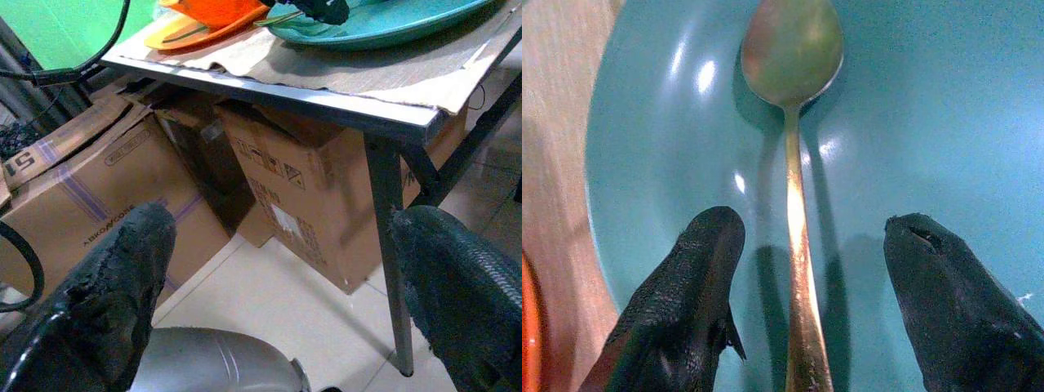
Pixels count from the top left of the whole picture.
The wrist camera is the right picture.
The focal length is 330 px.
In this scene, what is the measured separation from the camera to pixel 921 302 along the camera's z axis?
0.080m

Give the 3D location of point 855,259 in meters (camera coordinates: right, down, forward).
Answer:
(0.025, 0.022, 0.117)

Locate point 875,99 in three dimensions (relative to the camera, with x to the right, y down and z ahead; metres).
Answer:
(0.035, -0.038, 0.126)

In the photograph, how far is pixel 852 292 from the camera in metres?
0.114

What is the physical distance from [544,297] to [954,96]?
20.7cm

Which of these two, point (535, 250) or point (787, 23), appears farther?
point (535, 250)

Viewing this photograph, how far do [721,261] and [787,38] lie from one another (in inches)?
3.38

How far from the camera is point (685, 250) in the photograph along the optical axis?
0.244ft

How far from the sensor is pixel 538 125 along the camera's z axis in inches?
7.23

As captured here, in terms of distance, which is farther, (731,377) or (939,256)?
(731,377)

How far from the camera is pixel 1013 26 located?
11.4cm

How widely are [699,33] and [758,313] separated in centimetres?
11.4

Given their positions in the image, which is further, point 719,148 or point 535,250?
point 535,250

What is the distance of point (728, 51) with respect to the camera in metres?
0.141

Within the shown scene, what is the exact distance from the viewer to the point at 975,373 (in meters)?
0.062

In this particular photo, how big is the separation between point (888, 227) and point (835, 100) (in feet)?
0.191

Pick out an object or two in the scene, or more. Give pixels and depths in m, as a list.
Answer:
- spoon (794, 164): 0.117 m

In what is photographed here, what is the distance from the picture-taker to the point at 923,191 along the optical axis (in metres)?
0.118
